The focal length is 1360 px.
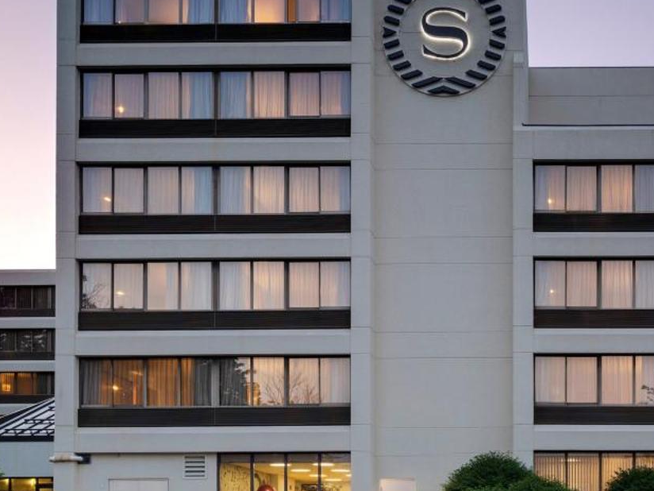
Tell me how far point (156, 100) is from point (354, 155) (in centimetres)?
632

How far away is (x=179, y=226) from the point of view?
1637 inches

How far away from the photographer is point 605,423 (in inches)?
1652

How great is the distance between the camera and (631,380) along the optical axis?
138ft

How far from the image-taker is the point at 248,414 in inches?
1623

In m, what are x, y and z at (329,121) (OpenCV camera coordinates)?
(0.07, -3.79, 41.91)

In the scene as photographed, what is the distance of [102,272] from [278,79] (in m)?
8.08

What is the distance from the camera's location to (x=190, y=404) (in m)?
41.3

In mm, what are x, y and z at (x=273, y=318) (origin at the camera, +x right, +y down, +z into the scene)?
(-1641, 2230, 41535)

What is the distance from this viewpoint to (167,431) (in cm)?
4107

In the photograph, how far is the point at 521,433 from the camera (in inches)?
1634

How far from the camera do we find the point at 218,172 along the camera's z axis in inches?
1645

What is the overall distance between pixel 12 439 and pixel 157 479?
14.2 meters

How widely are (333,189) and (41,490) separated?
24.9 meters

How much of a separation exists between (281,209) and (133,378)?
6.88m

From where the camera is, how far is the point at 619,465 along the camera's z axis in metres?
41.8

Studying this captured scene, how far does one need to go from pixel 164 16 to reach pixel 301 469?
14.5 m

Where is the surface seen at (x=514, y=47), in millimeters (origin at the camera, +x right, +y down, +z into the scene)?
(5736, -6114, 42632)
